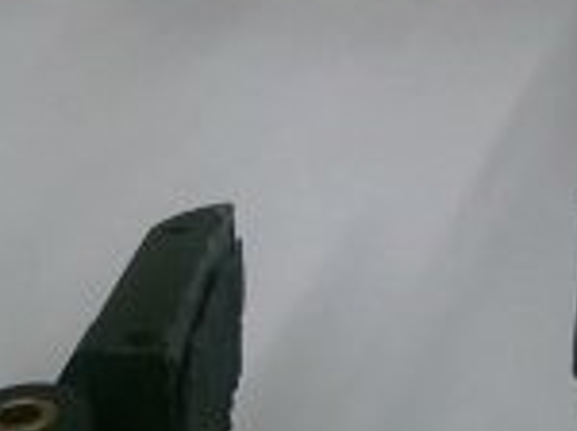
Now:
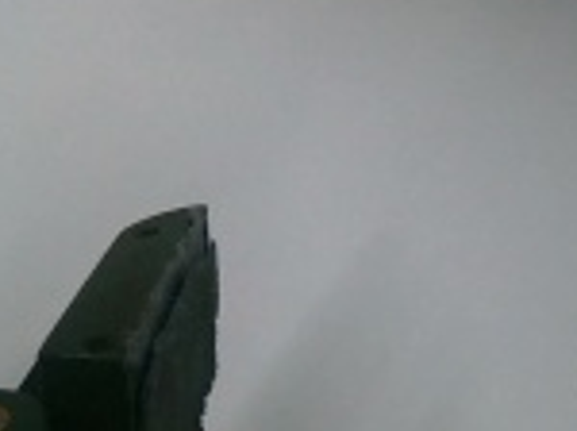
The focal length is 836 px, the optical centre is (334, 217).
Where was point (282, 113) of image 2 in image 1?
[197, 135]
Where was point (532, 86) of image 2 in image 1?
[460, 96]
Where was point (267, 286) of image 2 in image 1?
hidden
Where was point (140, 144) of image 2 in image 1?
[45, 173]
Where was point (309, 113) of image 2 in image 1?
[226, 133]
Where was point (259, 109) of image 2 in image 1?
[173, 131]
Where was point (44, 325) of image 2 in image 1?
out of view
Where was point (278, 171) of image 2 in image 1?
[192, 196]
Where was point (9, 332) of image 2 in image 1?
out of view
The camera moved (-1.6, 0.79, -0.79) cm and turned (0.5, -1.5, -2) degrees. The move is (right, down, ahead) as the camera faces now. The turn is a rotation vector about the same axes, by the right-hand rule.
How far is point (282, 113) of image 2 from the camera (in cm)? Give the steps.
In image 1: (197, 135)
Lens distortion: small
With the camera's turn undone = (197, 135) rotated by (-0.5, 1.5, 2) degrees = (222, 138)
Parallax in x = 222 - 282 = -60 px
Pixels from centre = 222 - 334 = -112 px
Depth = (focal length * move right - pixels from centre * move ahead) / parallax = (836 * (-1.6) - (-112) * (-0.79)) / (-60) = (-1337.6 - 88.48) / (-60) = -1426.08 / (-60) = 23.8 cm
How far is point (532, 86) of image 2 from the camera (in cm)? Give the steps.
In image 1: (460, 96)
Lens distortion: small
With the camera's turn undone = (460, 96) rotated by (-0.5, 1.5, 2) degrees = (486, 108)
Parallax in x = 486 - 532 = -46 px
Pixels from centre = 486 - 334 = 152 px
Depth = (focal length * move right - pixels from centre * move ahead) / parallax = (836 * (-1.6) - 152 * (-0.79)) / (-46) = (-1337.6 - (-120.08)) / (-46) = -1217.52 / (-46) = 26.5 cm
